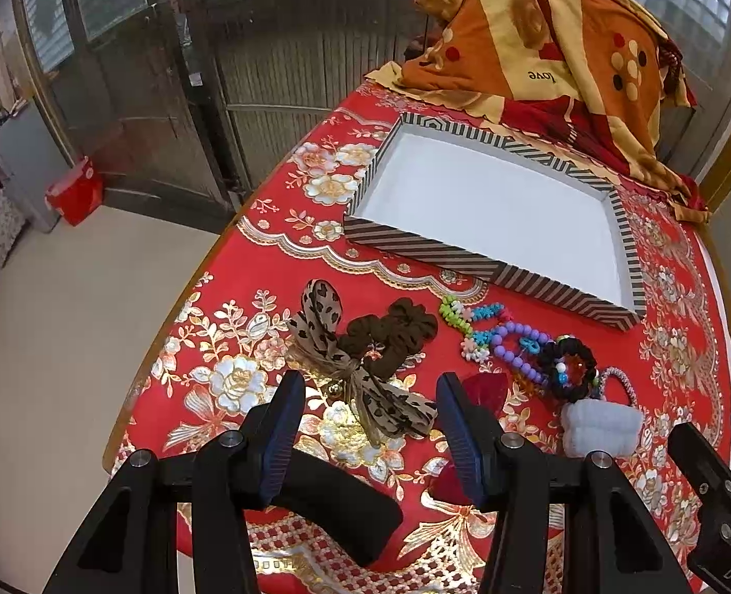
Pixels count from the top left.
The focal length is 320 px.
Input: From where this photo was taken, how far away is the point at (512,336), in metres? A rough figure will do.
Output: Roughly 0.26 m
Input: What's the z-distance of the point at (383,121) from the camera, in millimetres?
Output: Roughly 440 mm
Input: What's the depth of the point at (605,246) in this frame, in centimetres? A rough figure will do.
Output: Roughly 32 cm
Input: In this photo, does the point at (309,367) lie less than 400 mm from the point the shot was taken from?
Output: Yes
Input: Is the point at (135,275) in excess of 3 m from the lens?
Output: No
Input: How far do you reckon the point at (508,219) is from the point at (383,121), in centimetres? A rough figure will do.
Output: Roughly 25 cm
